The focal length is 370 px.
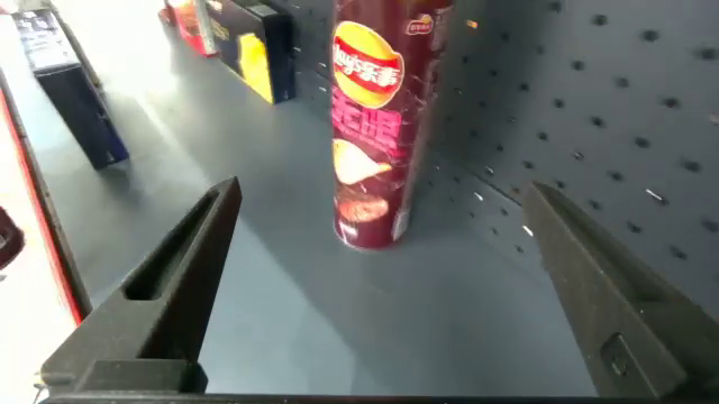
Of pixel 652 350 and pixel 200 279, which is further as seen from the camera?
pixel 200 279

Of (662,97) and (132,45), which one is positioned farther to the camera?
(132,45)

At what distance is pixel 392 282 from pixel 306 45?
0.278 m

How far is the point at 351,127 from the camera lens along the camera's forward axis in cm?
23.8

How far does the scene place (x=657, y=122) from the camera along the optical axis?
18.9cm

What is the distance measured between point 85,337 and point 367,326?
0.233m

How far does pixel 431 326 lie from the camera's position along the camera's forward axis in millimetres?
285

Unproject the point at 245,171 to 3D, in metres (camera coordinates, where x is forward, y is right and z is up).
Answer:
(0.396, -0.119, 0.033)

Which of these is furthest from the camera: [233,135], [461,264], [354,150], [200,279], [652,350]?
[233,135]

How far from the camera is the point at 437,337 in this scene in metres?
0.279

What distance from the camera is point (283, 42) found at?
1.402ft

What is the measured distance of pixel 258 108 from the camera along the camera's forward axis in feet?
1.589

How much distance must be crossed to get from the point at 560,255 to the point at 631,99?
5.77 inches

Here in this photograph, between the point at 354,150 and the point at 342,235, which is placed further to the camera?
the point at 342,235

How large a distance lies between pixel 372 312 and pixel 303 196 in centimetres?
14.1

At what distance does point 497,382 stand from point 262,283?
7.56 inches

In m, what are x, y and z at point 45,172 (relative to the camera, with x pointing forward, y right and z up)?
(0.378, -0.319, 0.031)

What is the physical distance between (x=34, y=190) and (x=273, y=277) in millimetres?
261

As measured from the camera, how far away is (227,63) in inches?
20.83

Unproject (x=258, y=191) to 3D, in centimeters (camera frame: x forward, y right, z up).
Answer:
(37.7, -9.9, 1.1)

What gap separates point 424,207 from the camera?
370 millimetres

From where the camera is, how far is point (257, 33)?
42.0 centimetres

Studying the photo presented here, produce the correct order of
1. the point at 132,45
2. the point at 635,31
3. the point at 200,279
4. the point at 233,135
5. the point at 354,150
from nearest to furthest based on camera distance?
the point at 200,279 → the point at 635,31 → the point at 354,150 → the point at 233,135 → the point at 132,45
